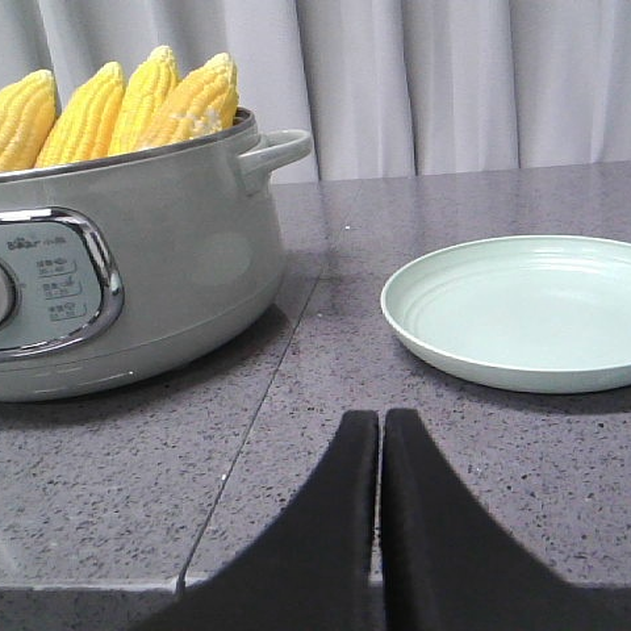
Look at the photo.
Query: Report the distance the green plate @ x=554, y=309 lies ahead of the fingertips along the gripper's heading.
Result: 28.5 cm
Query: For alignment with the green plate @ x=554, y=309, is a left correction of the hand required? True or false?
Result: false
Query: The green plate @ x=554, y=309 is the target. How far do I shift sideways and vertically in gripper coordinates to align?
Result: 11.3 cm to the right, 8.8 cm down
